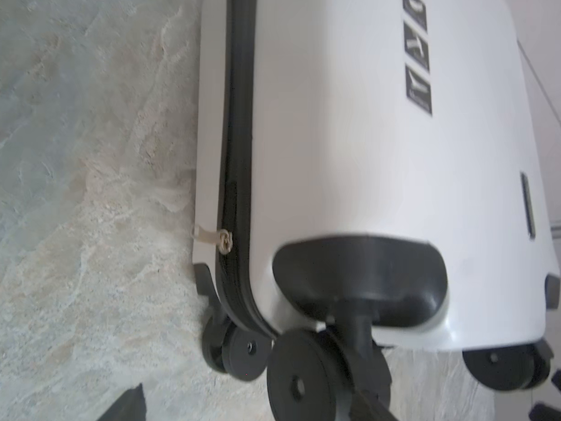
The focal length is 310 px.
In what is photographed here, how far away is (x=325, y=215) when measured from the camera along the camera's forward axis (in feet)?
0.524

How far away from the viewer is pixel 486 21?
29.5cm

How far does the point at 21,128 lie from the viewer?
0.749 ft

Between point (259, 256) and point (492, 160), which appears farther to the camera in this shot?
point (492, 160)

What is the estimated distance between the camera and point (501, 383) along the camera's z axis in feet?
1.112

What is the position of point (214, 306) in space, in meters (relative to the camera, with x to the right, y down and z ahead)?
(-0.065, 0.085, 0.280)

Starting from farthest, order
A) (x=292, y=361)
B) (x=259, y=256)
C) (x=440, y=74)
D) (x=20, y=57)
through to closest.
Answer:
(x=20, y=57) > (x=440, y=74) > (x=259, y=256) > (x=292, y=361)

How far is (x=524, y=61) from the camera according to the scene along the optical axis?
0.489 m

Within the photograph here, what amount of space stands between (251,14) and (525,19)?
40.8cm

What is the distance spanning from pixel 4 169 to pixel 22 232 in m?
0.047

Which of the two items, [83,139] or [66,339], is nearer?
[66,339]

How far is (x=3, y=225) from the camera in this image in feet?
0.687

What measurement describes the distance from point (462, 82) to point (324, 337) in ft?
0.629

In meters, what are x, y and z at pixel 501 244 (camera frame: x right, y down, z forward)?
(0.151, 0.023, 0.228)

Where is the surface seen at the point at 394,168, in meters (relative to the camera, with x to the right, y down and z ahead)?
(0.057, -0.020, 0.166)

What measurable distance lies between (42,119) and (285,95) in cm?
20.6

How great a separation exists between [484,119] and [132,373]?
340 mm

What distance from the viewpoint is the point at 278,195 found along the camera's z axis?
0.595 ft

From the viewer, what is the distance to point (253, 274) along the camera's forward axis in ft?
0.626

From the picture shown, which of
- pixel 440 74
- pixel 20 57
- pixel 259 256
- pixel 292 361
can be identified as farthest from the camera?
pixel 20 57

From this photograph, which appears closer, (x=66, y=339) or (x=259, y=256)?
(x=259, y=256)

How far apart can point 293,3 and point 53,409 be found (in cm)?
31.6

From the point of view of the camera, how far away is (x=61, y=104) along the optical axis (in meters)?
0.251
